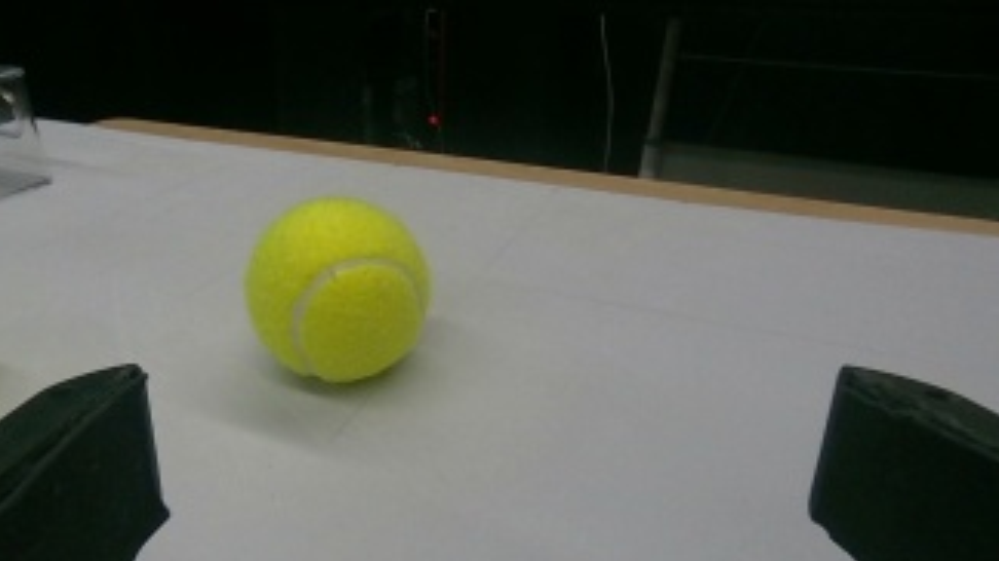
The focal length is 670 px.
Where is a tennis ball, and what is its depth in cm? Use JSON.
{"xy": [334, 285], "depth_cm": 21.7}
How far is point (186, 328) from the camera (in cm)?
29.3
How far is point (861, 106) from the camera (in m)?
1.31
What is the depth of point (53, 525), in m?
0.07
